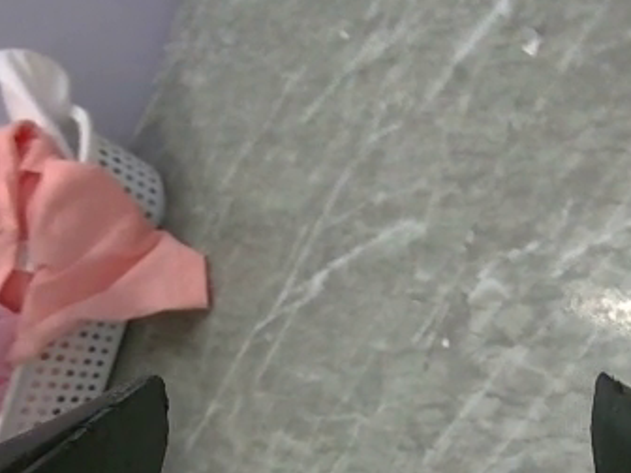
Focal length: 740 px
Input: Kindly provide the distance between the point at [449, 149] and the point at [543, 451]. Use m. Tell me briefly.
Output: Looks like 0.176m.
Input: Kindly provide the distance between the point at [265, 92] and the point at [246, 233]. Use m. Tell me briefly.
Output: Looks like 0.118m.
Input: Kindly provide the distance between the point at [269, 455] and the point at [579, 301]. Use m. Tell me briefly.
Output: Looks like 0.226m.
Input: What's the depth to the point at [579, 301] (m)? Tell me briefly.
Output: Approximately 0.309m.
